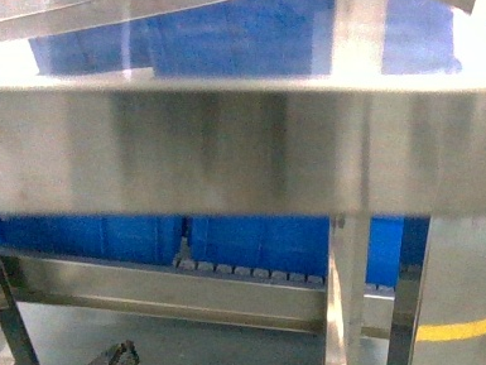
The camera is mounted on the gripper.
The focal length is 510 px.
Q1. How far are the pincers' tips from the shiny steel post near 452,318, in centimeters? Roughly is fine.
A1. 10 centimeters, roughly.

